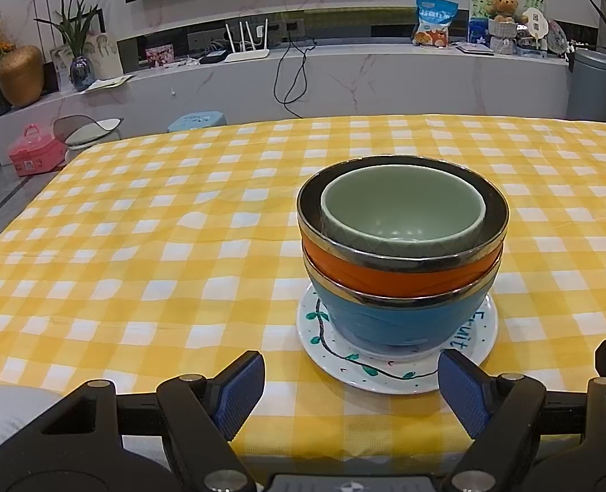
**Question:** From where this photo was taken, how far away is the spot at <243, 434>?
1) 14 cm
2) 7 cm
3) 45 cm
4) 25 cm
**Answer:** 4) 25 cm

**Question:** I want to know how far the spot at <196, 342> is from the spot at <426, 4>.
1) 92 cm
2) 182 cm
3) 47 cm
4) 358 cm
**Answer:** 2) 182 cm

**Question:** From where this photo was taken, how far away is the spot at <196, 342>?
1) 30 cm
2) 43 cm
**Answer:** 1) 30 cm

